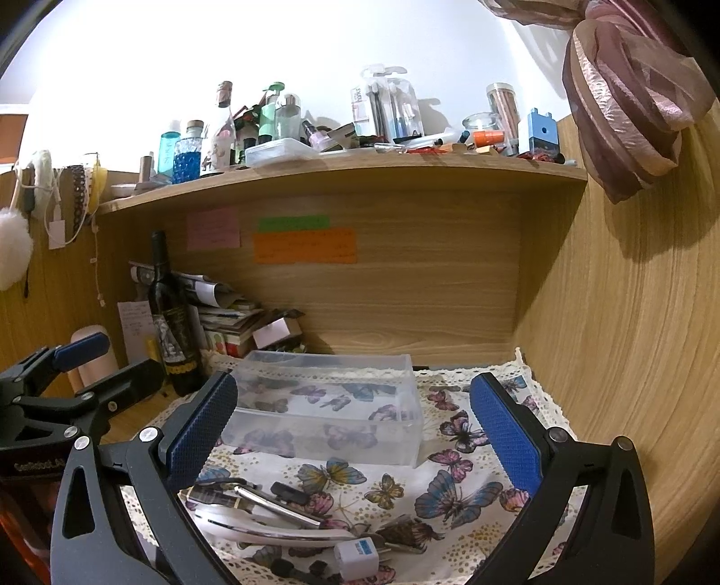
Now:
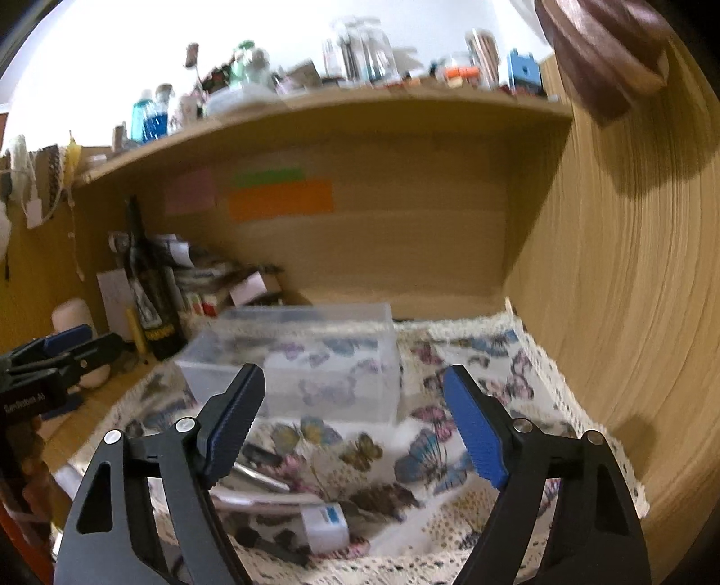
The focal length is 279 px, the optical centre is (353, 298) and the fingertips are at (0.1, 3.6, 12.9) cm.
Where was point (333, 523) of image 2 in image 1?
[366, 553]
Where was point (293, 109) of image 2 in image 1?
[331, 168]
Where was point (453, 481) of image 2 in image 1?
[469, 515]
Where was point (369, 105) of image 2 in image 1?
[403, 168]
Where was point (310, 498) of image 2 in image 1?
[340, 533]
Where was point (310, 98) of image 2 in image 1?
[348, 159]
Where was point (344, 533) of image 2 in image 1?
[375, 563]
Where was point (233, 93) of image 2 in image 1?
[273, 146]
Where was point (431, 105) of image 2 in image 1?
[460, 170]
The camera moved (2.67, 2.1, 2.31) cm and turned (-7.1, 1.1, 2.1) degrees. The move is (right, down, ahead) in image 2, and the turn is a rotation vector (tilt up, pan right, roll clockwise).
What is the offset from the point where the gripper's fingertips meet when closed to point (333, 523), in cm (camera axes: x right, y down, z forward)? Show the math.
In image 1: (366, 553)
Lens distortion: too large to triangulate
Estimated depth ≈ 14.3 cm
Right of the camera ≈ -1.3 cm
Down from the camera ≈ 15.2 cm
Offset = (right, down, depth) - fingertips = (-1.3, 15.2, 14.3) - (0.1, 3.6, 12.9) = (-1.4, 11.6, 1.4) cm
Would closing now pinch that exact spot? no
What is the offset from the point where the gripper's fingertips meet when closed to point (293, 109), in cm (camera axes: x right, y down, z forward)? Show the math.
In image 1: (331, 168)
Lens distortion: too large to triangulate
Estimated depth ≈ 22.1 cm
Right of the camera ≈ -5.9 cm
Down from the camera ≈ -18.5 cm
Offset = (right, down, depth) - fingertips = (-5.9, -18.5, 22.1) - (0.1, 3.6, 12.9) = (-6.0, -22.1, 9.2) cm
Would closing now pinch that exact spot? no
